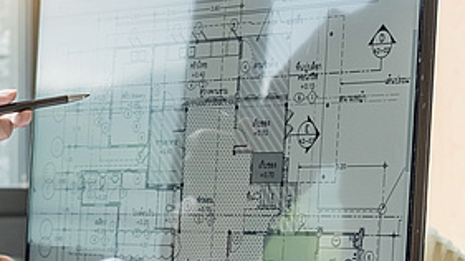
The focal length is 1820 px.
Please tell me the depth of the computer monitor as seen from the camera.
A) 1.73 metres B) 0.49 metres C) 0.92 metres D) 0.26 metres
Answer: A)
